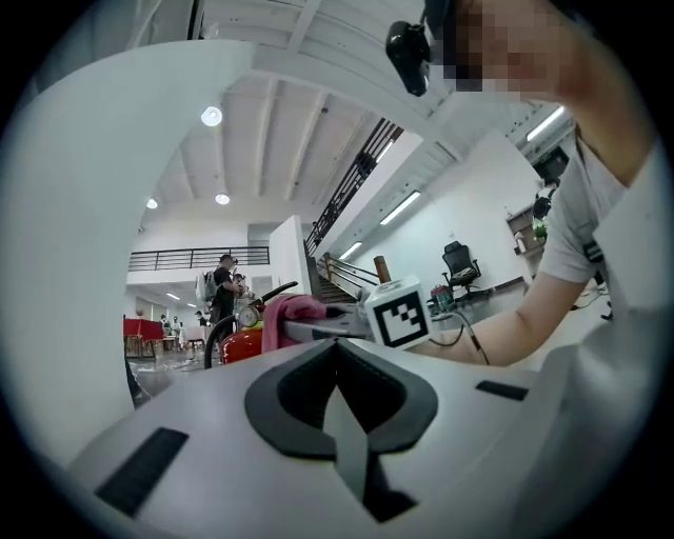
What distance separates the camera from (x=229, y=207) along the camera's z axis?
5.675 metres

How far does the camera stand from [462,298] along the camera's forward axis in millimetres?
2276

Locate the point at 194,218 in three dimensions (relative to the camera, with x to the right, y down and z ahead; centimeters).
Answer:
(-555.4, -191.6, 488.2)

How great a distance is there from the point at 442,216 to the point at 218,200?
652.6 cm

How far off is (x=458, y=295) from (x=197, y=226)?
816.2 centimetres

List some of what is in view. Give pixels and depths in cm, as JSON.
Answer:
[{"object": "extinguisher", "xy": [241, 340], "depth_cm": 20.2}]

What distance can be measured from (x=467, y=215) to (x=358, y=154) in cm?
259.3

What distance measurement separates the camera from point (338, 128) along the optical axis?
4294mm

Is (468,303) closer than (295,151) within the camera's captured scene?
Yes

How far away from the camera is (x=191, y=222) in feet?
15.692

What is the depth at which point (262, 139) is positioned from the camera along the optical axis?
12.966 feet

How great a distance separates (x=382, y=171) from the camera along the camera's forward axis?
2389 mm

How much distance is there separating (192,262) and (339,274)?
5.165m

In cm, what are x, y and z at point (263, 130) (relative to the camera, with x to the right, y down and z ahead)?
(-216.6, -414.3, 365.8)

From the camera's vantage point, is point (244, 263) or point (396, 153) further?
point (244, 263)

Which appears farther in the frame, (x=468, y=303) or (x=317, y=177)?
(x=317, y=177)

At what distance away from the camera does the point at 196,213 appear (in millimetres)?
4956

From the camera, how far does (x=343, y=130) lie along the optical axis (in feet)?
14.307
